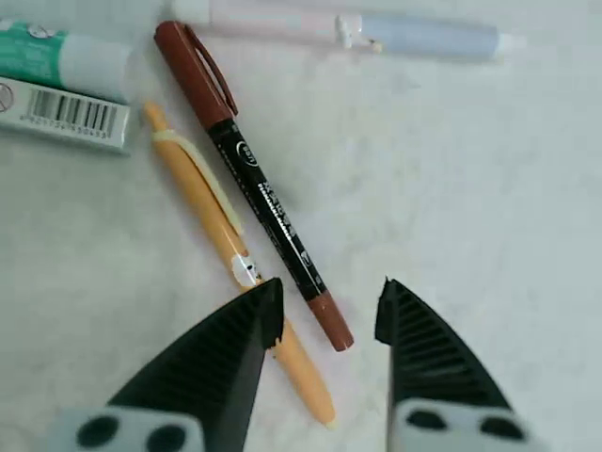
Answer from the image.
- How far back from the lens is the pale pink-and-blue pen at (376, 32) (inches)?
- Depth: 7.4 in.
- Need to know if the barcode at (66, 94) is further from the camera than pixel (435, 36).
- no
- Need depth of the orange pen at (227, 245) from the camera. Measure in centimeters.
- 17.3 cm.
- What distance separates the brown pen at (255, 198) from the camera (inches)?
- Close to 6.8 in.
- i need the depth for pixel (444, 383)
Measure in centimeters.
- Roughly 8.8 cm from the viewpoint.
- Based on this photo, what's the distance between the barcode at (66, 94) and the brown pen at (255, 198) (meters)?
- Straight line: 0.079 m.
